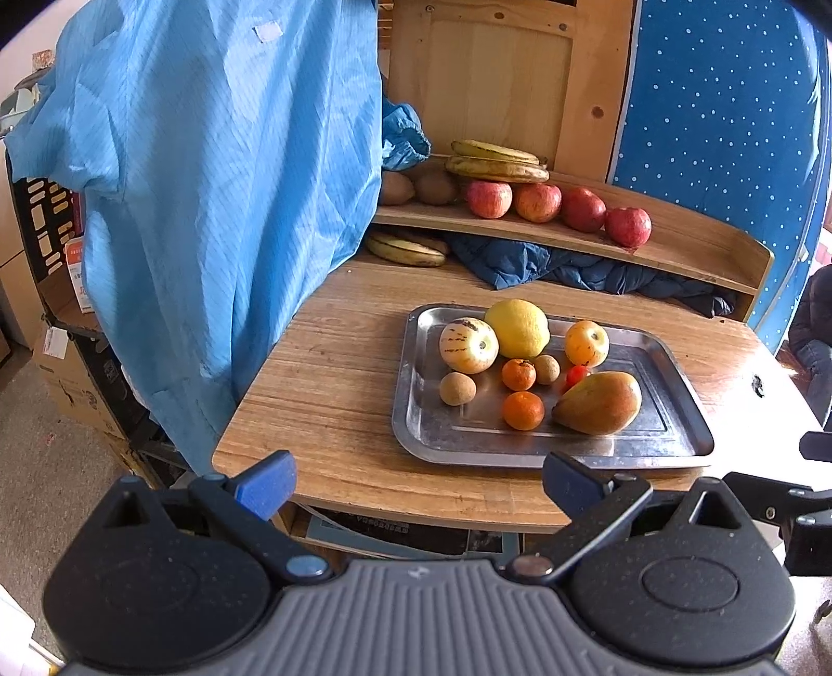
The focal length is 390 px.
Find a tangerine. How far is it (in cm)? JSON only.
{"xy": [523, 411], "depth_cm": 29.1}
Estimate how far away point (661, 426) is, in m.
0.312
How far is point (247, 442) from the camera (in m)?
0.268
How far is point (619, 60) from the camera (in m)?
0.384
